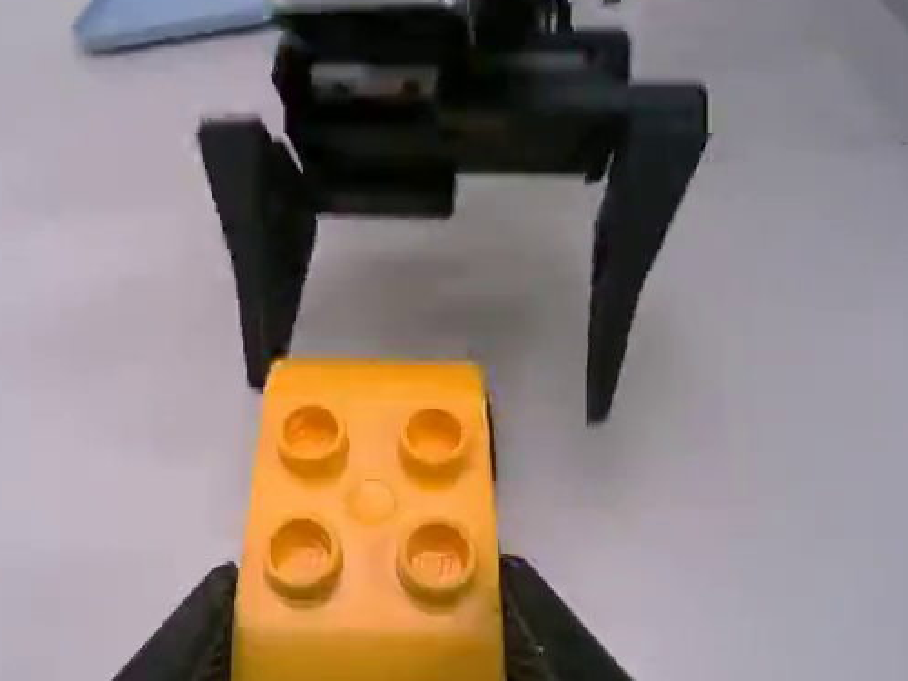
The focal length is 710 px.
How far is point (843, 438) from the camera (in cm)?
22.1
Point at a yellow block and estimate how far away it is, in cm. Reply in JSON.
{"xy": [369, 627], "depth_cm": 8.2}
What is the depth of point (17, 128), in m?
0.454
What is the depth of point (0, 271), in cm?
35.7
